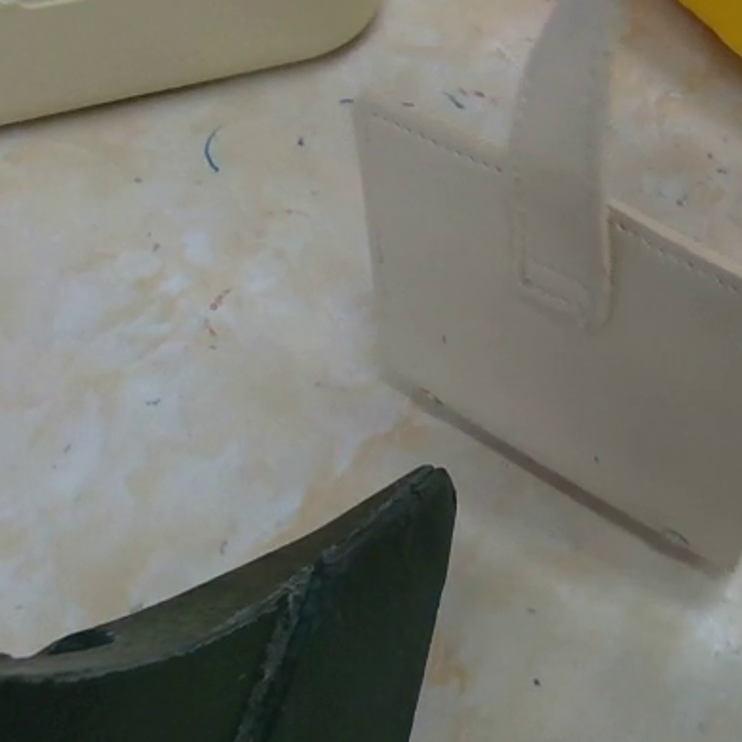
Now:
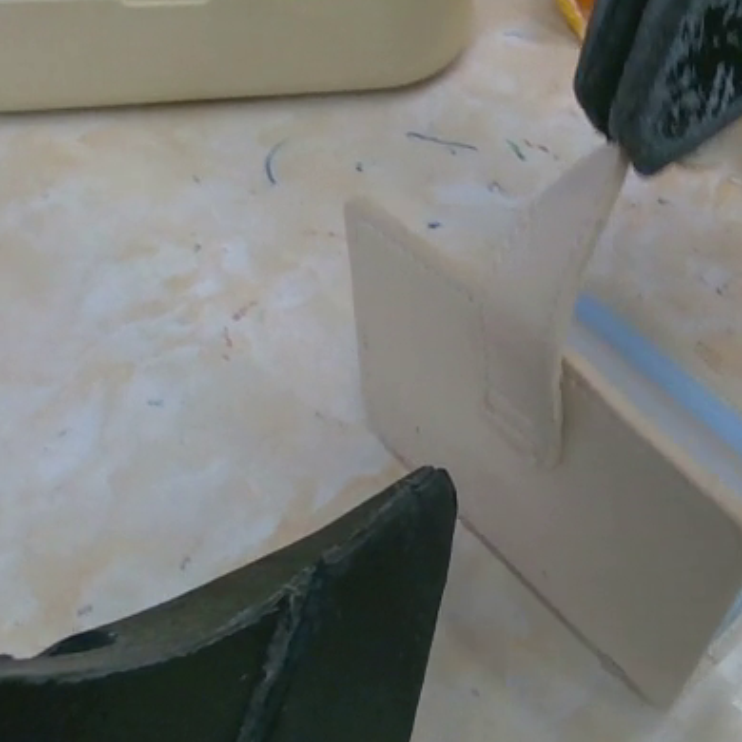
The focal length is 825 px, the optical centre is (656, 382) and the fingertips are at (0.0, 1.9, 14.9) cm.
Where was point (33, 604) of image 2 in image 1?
[80, 612]
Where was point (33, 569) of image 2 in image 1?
[72, 580]
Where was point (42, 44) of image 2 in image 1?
out of view
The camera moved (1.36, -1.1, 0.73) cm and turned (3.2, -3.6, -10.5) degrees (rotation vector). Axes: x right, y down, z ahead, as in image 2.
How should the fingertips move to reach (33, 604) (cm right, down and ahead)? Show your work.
In image 1: (80, 612)
Lens distortion: small
With the camera's turn undone = (80, 612) rotated by (-3.2, 3.6, 10.5) degrees = (112, 549)
Shift in x = 112 − 33 = 79 px
Pixels from centre = 112 − 656 = -544 px
Depth = (focal length × move right − pixels from centre × move ahead) ÷ shift = (825 × 1.36 − (-544) × 0.73) ÷ 79 = (1122 − (-397.12)) ÷ 79 = 1519.12 ÷ 79 = 19.2 cm
Right of the camera ≈ -14.7 cm
Down from the camera ≈ 5.2 cm
From the fingertips = (right, down, depth) − fingertips = (-14.7, 5.2, 19.2) − (0.0, 1.9, 14.9) = (-14.7, 3.3, 4.3) cm
Would closing now pinch that exact spot? no
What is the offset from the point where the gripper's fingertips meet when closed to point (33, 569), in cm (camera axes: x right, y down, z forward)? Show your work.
In image 1: (72, 580)
Lens distortion: small
With the camera's turn undone = (72, 580) rotated by (-3.2, 3.6, 10.5) degrees = (111, 517)
Shift in x = 111 − 33 = 78 px
Pixels from centre = 111 − 656 = -545 px
Depth = (focal length × move right − pixels from centre × move ahead) ÷ shift = (825 × 1.36 − (-545) × 0.73) ÷ 78 = (1122 − (-397.85)) ÷ 78 = 1519.85 ÷ 78 = 19.5 cm
Right of the camera ≈ -15.0 cm
Down from the camera ≈ 4.5 cm
From the fingertips = (right, down, depth) − fingertips = (-15.0, 4.5, 19.5) − (0.0, 1.9, 14.9) = (-15.0, 2.6, 4.6) cm
Would closing now pinch that exact spot? no
